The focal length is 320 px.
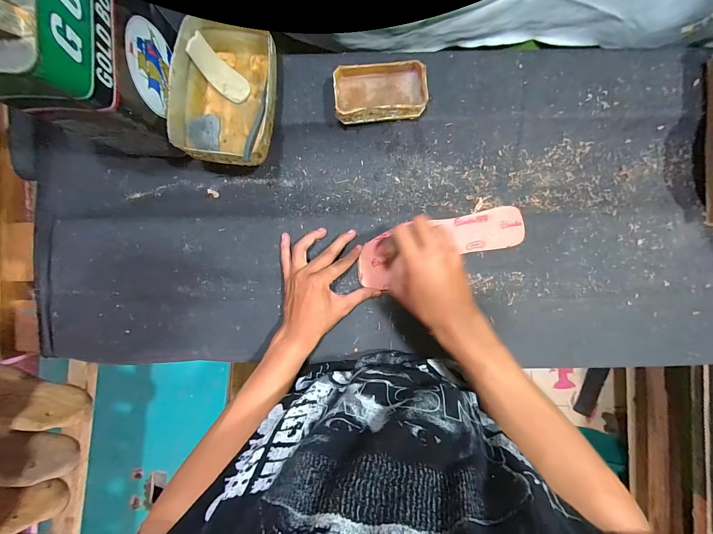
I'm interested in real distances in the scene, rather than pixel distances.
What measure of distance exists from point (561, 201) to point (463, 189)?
147mm

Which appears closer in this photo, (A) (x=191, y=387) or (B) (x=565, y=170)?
(B) (x=565, y=170)

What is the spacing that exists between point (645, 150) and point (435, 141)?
0.33m

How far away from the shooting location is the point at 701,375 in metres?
0.76

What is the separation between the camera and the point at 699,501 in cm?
76.3

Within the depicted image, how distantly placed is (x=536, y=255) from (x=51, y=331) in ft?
2.44

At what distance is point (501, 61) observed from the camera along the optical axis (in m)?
0.48

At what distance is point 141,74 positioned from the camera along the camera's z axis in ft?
1.22

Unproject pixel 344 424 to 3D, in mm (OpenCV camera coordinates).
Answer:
(-11, 135, 276)

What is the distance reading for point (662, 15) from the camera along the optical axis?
644mm

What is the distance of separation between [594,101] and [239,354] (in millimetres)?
645

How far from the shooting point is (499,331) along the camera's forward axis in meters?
0.47

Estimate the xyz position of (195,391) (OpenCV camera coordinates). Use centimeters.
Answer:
(-36.6, 28.3, 73.0)

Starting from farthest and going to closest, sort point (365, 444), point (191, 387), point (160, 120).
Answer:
point (191, 387) → point (160, 120) → point (365, 444)

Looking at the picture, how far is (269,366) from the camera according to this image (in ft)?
1.35

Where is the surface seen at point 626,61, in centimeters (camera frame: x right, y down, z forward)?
(39.2, -29.9, 46.8)

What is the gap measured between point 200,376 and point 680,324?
0.88 meters

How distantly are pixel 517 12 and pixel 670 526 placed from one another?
1423mm

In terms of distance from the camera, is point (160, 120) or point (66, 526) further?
point (66, 526)

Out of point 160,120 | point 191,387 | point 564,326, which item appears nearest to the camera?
point 160,120

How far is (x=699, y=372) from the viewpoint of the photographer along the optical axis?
767 mm

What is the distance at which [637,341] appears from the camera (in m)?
0.47
